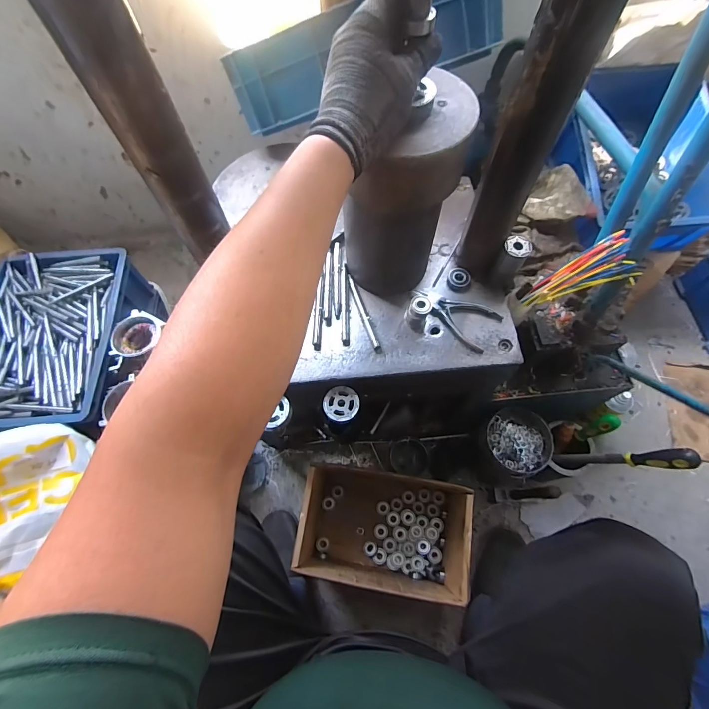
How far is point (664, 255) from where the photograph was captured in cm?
91.9

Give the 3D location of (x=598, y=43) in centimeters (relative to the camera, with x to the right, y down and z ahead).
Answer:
(21.0, -26.7, 31.4)

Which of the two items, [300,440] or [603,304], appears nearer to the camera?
[603,304]

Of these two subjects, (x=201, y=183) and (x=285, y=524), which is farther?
(x=285, y=524)

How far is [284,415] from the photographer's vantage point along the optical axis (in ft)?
1.738

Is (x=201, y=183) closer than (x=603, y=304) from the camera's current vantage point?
Yes

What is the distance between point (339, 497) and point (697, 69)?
866mm

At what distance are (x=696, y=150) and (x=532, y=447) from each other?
0.527 metres

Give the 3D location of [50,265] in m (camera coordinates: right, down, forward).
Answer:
(-0.700, -0.205, 0.840)

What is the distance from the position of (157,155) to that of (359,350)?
0.332 meters

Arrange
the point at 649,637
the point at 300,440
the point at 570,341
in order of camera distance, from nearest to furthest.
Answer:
1. the point at 649,637
2. the point at 570,341
3. the point at 300,440

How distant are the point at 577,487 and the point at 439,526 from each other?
349 millimetres

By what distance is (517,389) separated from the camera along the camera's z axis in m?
0.700

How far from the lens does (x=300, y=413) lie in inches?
35.63

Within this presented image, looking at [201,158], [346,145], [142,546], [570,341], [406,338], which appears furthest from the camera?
[201,158]

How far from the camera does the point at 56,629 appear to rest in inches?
6.14

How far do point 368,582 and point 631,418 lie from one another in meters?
0.761

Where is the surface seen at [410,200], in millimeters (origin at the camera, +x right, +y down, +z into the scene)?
(61, -167, 396)

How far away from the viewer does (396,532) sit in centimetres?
80.6

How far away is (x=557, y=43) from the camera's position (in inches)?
12.26

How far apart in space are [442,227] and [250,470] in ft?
2.266

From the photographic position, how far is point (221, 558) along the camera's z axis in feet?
0.705

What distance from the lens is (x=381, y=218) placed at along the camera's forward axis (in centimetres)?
43.4
